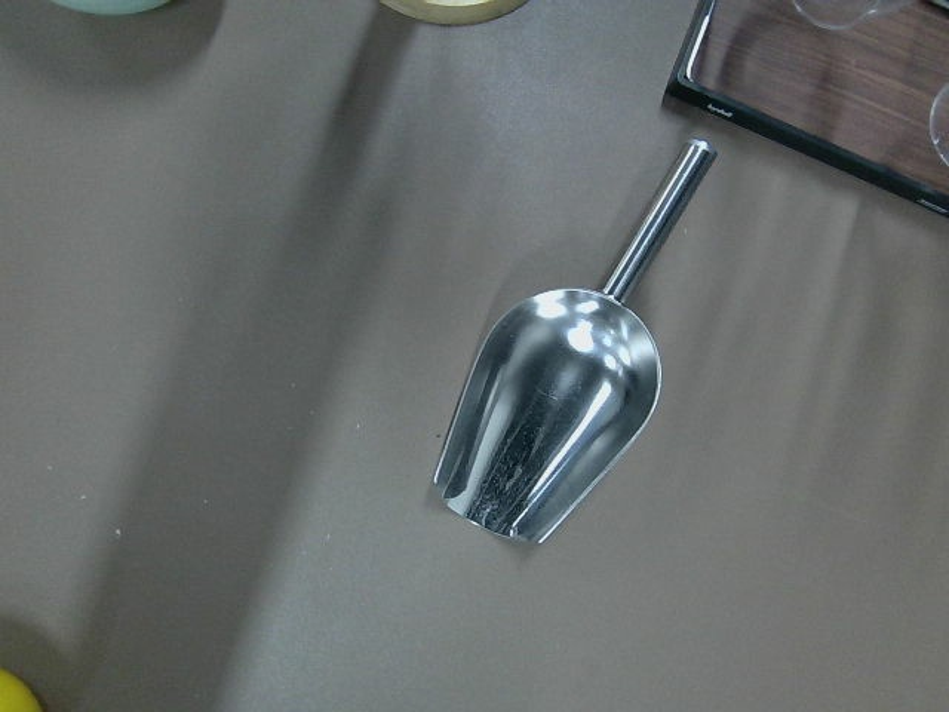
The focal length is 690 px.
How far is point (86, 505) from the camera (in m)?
0.37
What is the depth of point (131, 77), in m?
0.38
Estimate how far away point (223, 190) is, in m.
0.39
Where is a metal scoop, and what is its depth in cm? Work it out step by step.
Pixel: (561, 389)
Edges: (540, 295), (658, 389)
Size in pixels = √((658 − 540)² + (389 − 295)²) = 151 px
Real size ≈ 8.0 cm
Distance = focal length × real size ÷ size in pixels = 690 × 8.0 ÷ 151 = 36.6 cm
